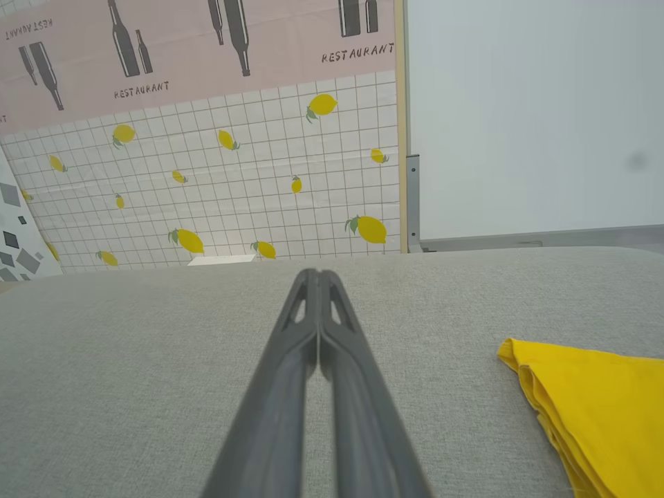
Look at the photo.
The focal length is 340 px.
distance camera the spot at pixel [222, 317]
In inches, please. No need to be exact.
Answer:
Somewhere near 15 inches.
Find the distance between the spot at pixel [658, 207] and the spot at pixel [31, 188]. In inches, please. No need to be exact.
Answer:
Around 77 inches, point to point.
In terms of depth, which comes first from the camera: the spot at pixel [248, 99] or the spot at pixel [31, 188]?
Answer:
the spot at pixel [248, 99]
Okay, the spot at pixel [203, 413] versus the spot at pixel [658, 207]: which one's closer to the camera?
Answer:
The spot at pixel [203, 413] is closer to the camera.
